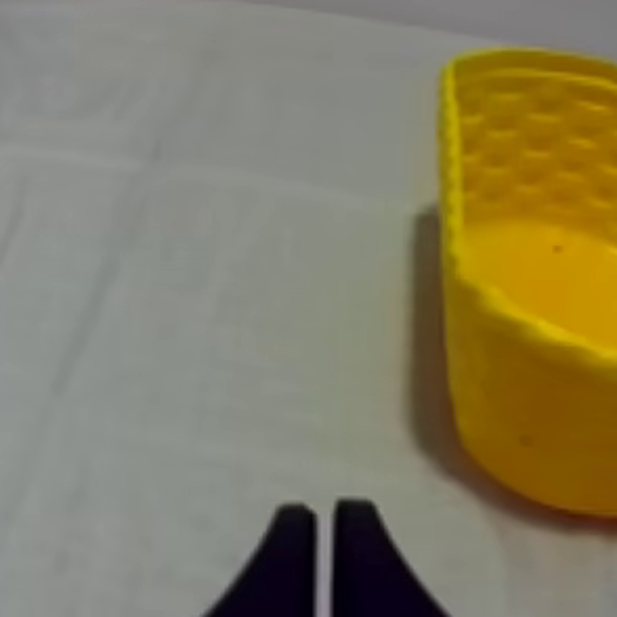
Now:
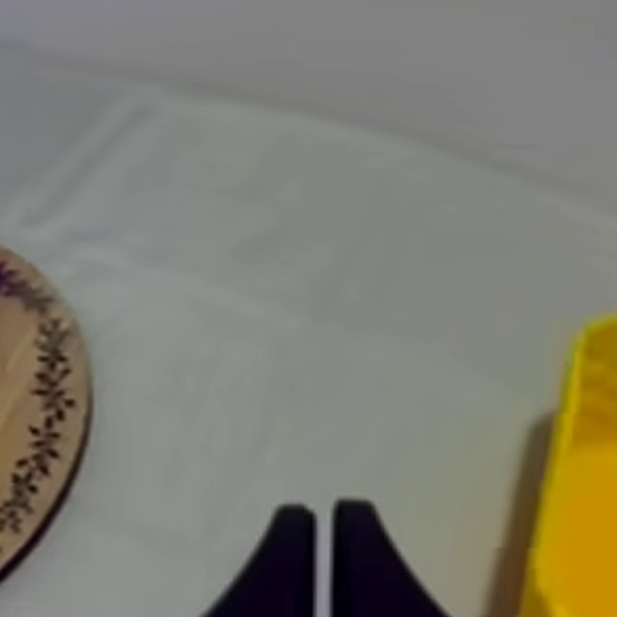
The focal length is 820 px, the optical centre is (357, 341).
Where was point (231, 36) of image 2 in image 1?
out of view
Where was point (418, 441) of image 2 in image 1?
[289, 245]
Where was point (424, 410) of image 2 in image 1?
[290, 217]
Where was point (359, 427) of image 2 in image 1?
[219, 240]
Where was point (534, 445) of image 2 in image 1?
[422, 235]
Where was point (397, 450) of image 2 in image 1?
[267, 256]
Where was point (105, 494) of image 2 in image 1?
out of view
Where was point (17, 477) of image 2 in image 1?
out of view
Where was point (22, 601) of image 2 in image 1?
out of view
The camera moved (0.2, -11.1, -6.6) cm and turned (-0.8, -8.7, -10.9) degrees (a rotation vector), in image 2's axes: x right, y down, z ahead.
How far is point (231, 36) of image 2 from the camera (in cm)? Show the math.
Same point in image 1: out of view, so can't triangulate
Depth ≈ 63.8 cm
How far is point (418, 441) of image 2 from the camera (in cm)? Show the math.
Same point in image 1: (289, 245)
Lens distortion: small
Corrected for the turn = (289, 245) rotated by (0.8, 8.7, 10.9) degrees = (434, 234)
Shift in y = 234 - 441 = -207 px
Pixels from centre = 234 - 341 = -107 px
Depth = (focal length * move down - pixels from centre * move ahead) / shift = (820 * (-11.1) - (-107) * (-6.6)) / (-207) = (-9102 - 706.2) / (-207) = -9808.2 / (-207) = 47.4 cm
